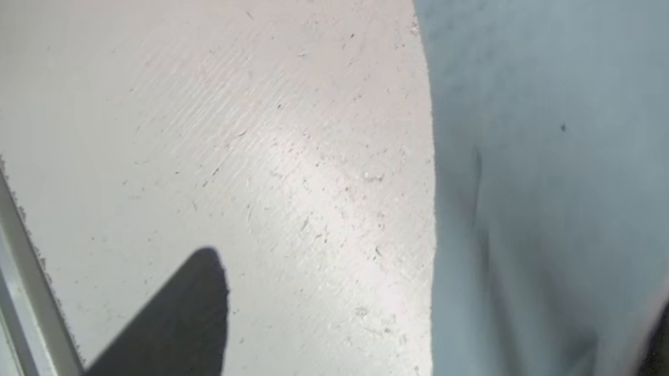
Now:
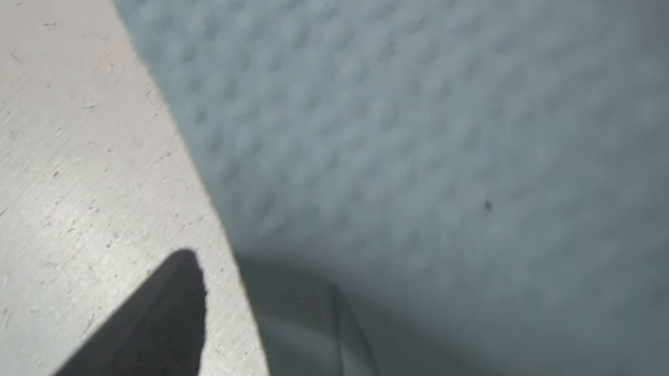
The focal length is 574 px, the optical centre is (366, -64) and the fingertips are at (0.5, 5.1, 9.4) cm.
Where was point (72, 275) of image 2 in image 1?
[292, 185]
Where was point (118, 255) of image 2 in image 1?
[324, 173]
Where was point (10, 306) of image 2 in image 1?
[251, 203]
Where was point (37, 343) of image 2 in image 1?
[270, 232]
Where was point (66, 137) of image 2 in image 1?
[286, 78]
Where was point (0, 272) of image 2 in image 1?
[244, 177]
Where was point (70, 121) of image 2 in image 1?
[288, 65]
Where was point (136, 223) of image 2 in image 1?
[337, 150]
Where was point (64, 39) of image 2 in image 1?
[282, 1]
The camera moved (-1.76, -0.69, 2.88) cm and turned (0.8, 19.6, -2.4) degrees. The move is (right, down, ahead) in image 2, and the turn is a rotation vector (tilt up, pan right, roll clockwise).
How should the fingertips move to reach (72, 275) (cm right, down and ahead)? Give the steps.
Match in image 1: (292, 185)
Lens distortion: small
With the camera's turn undone = (292, 185) rotated by (-0.8, -19.6, 2.4) degrees = (60, 216)
Parallax in y = 216 - 275 = -59 px
Pixels from centre = 216 - (-64) = 280 px
Depth = (focal length · move down - pixels from centre · move ahead) / parallax = (574 · (-0.69) - 280 · 2.88) / (-59) = (-396.06 - 806.4) / (-59) = -1202.46 / (-59) = 20.4 cm
Right of the camera ≈ -10.6 cm
Down from the camera ≈ 11.3 cm
From the fingertips = (right, down, depth) - fingertips = (-10.6, 11.3, 20.4) - (0.5, 5.1, 9.4) = (-11.1, 6.2, 11.0) cm
Would closing now pinch that exact spot? no
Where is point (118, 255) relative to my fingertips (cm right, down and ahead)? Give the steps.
Match in image 1: (324, 173)
Lens distortion: small
With the camera's turn undone = (324, 173) rotated by (-0.8, -19.6, 2.4) degrees = (100, 199)
Parallax in y = 199 - 255 = -56 px
Pixels from centre = 199 - (-64) = 263 px
Depth = (focal length · move down - pixels from centre · move ahead) / parallax = (574 · (-0.69) - 263 · 2.88) / (-56) = (-396.06 - 757.44) / (-56) = -1153.5 / (-56) = 20.6 cm
Right of the camera ≈ -8.9 cm
Down from the camera ≈ 10.7 cm
From the fingertips = (right, down, depth) - fingertips = (-8.9, 10.7, 20.6) - (0.5, 5.1, 9.4) = (-9.4, 5.6, 11.2) cm
Would closing now pinch that exact spot? no
